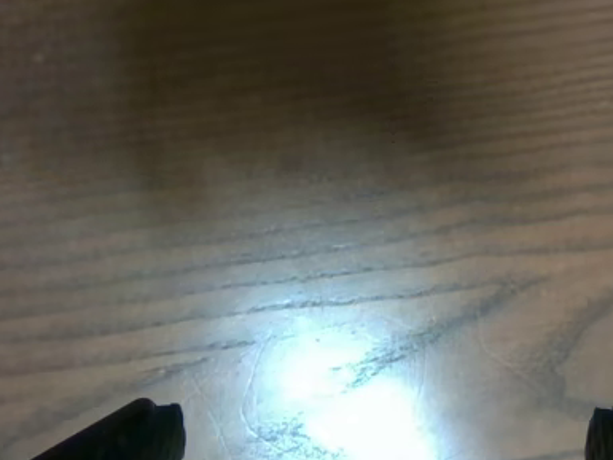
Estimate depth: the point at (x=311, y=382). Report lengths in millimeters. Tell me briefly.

In this image, the depth of the point at (x=311, y=382) is roughly 179 millimeters.

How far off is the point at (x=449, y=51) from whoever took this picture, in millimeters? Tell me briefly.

The distance between the lens and the point at (x=449, y=51) is 160 millimeters.

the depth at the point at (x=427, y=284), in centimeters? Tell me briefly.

The range from the camera to the point at (x=427, y=284) is 17.4 centimeters.

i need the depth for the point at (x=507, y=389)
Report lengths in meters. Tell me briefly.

The range from the camera to the point at (x=507, y=389) is 0.182 meters.

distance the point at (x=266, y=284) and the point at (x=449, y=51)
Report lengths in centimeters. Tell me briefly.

The estimated distance from the point at (x=449, y=51) to the point at (x=266, y=284) is 9.5 centimeters.

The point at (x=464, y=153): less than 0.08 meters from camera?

No.

